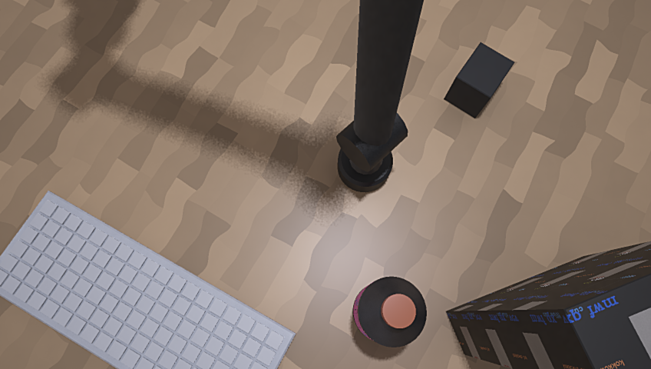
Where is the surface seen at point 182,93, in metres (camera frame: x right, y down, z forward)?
(-0.196, -0.124, 0.625)

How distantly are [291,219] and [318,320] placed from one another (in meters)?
0.13

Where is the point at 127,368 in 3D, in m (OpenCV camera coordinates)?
(-0.224, 0.208, 0.517)

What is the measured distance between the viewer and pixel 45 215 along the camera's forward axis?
0.56 metres

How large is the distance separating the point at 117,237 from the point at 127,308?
0.09 meters

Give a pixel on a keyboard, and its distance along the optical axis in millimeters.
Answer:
(130, 297), 535 millimeters

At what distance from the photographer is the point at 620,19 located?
0.66 meters

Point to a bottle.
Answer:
(390, 311)

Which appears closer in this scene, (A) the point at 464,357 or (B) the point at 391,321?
(B) the point at 391,321

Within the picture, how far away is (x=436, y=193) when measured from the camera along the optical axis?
23.11 inches

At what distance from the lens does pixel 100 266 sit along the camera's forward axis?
0.55 meters

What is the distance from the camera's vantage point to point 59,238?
554mm

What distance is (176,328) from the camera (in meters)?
0.53

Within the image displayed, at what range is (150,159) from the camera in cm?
59.9

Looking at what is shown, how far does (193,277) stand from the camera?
0.54 metres

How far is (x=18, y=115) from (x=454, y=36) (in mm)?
610

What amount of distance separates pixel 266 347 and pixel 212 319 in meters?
0.07

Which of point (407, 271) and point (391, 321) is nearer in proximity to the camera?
point (391, 321)

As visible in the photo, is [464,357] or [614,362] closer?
[614,362]

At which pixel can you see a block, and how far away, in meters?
[478, 80], 0.561 meters
